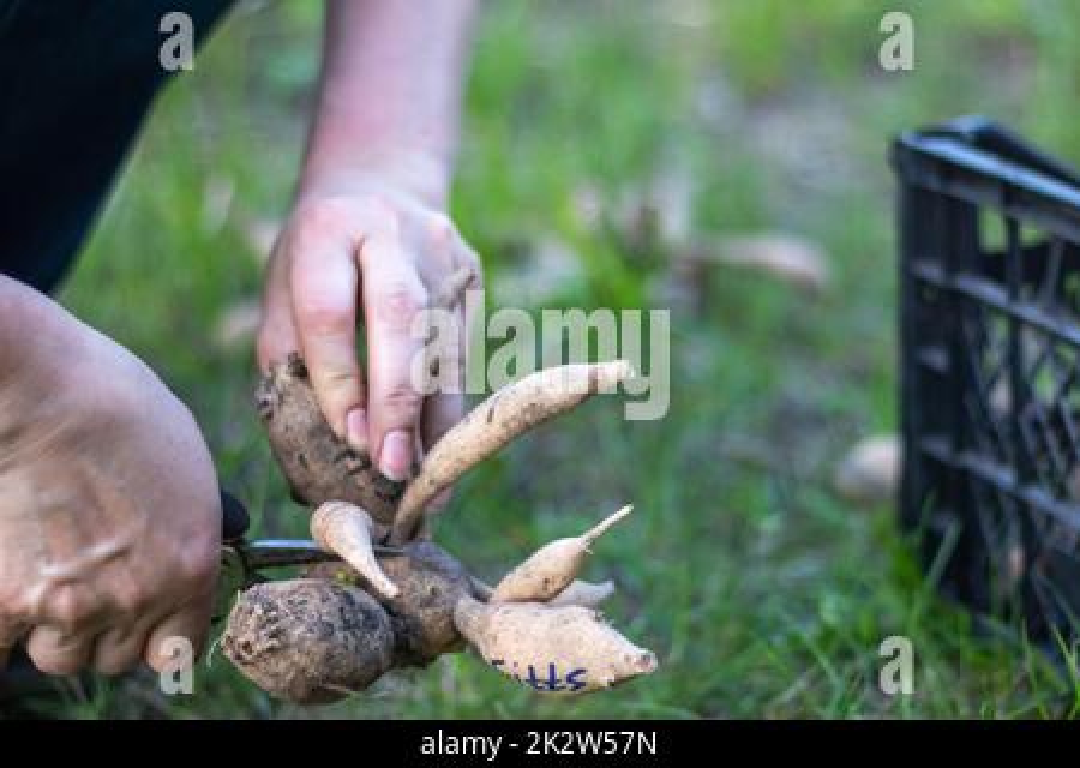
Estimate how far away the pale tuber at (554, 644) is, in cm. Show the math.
Endpoints: (464, 639), (656, 655)
True span ~ 6.2 cm
Span in the image = sqrt((656 - 464)**2 + (655 - 639)**2) = 193 px
Focal length ~ 3470 px
Depth = focal length * true span / span in the image = 3470 * 6.2 / 193 = 111.5 cm
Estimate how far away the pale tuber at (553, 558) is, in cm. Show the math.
Endpoints: (506, 602), (633, 504)
True span ~ 5.2 cm
Span in the image = sqrt((633 - 506)**2 + (602 - 504)**2) = 160 px
Depth = focal length * true span / span in the image = 3470 * 5.2 / 160 = 112.8 cm
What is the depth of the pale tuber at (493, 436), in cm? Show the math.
Endpoints: (390, 532), (628, 361)
True span ~ 9.7 cm
Span in the image = sqrt((628 - 390)**2 + (532 - 361)**2) = 293 px
Depth = focal length * true span / span in the image = 3470 * 9.7 / 293 = 114.9 cm
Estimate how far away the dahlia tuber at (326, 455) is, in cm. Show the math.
Endpoints: (264, 378), (384, 525)
True span ~ 6.6 cm
Span in the image = sqrt((384 - 264)**2 + (525 - 378)**2) = 190 px
Depth = focal length * true span / span in the image = 3470 * 6.6 / 190 = 120.5 cm
